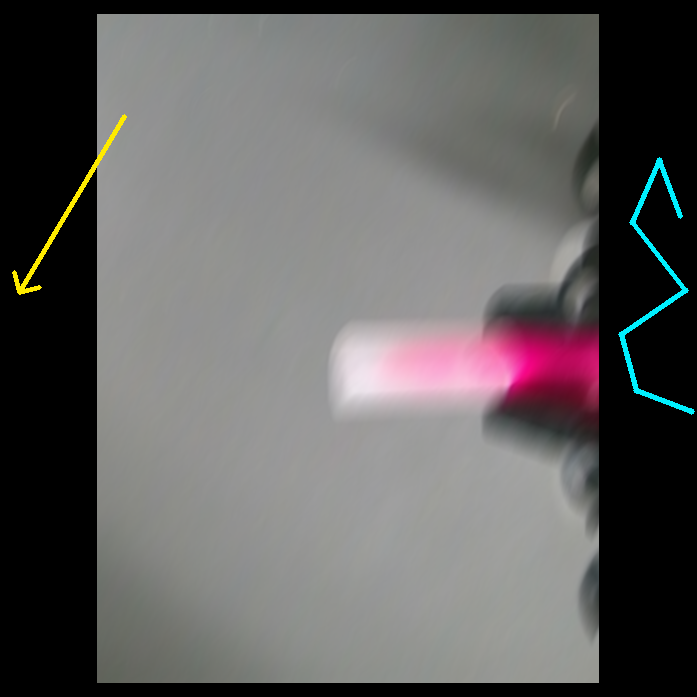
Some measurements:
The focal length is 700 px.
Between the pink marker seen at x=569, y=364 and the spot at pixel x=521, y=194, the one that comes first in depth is the pink marker seen at x=569, y=364.
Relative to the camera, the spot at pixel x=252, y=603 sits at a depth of 0.40 meters.
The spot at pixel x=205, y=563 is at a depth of 0.40 meters.
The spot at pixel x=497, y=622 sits 0.37 meters from the camera.
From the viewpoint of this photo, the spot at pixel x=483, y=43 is 0.34 meters away.
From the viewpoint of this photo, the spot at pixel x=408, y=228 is 0.36 meters away.
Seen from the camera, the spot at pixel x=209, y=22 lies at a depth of 0.36 meters.
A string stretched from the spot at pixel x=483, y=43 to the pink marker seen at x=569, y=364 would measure 0.24 meters.
